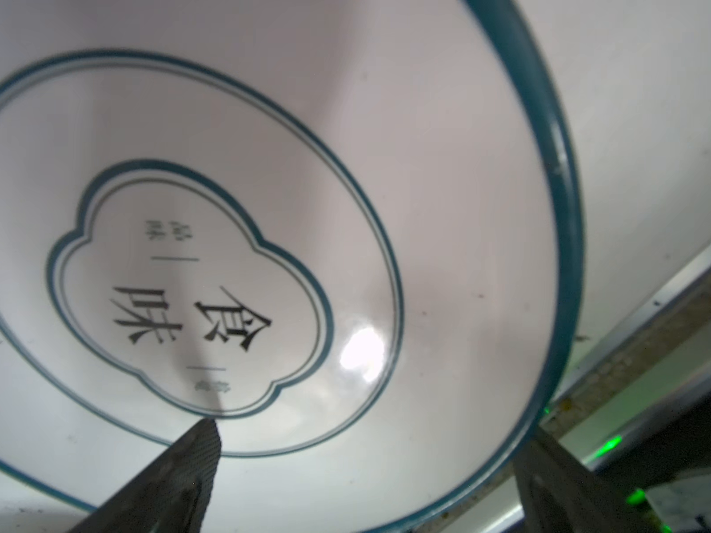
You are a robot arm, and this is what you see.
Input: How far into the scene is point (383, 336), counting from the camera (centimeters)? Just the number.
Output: 8.7
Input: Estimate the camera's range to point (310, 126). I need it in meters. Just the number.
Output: 0.065
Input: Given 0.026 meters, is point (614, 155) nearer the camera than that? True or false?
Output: false
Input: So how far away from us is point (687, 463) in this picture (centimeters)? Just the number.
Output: 8.3
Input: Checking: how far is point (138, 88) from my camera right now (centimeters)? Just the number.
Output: 6.4
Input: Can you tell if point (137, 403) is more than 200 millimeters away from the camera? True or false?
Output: false
